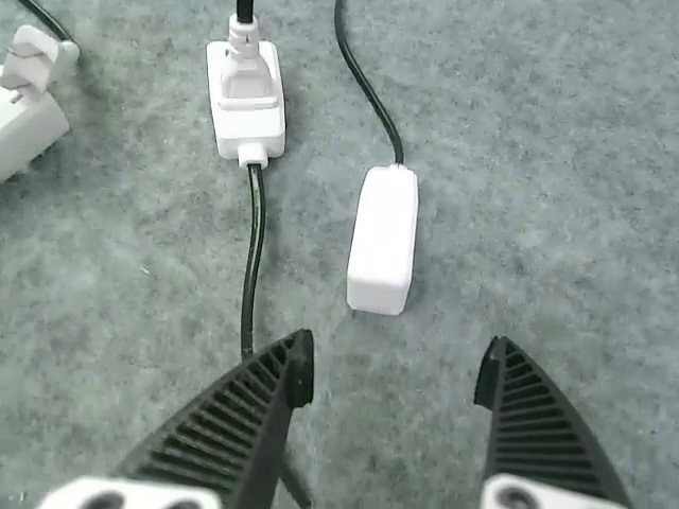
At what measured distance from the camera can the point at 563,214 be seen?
215mm

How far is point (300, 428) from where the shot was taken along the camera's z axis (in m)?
0.16

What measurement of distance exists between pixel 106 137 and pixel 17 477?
0.429 ft

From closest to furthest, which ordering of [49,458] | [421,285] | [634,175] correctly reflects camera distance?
[49,458], [421,285], [634,175]

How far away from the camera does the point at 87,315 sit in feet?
0.55

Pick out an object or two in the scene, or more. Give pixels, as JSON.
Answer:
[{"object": "cord", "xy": [253, 265]}]

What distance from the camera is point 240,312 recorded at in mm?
176

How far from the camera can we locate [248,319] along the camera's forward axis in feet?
0.55

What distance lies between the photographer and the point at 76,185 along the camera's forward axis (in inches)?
7.49

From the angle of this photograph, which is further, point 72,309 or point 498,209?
point 498,209

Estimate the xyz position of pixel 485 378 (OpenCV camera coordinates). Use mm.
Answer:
(34, 31, 120)

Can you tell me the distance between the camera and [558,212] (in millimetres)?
215

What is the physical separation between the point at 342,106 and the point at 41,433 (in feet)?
0.57

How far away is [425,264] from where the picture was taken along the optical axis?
194mm

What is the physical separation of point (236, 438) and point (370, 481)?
0.08m

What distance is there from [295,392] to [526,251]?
5.04 inches

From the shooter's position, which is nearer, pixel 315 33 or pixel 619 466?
pixel 619 466

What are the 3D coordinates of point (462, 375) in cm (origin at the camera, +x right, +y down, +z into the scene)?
(4.1, 4.4, 17.6)
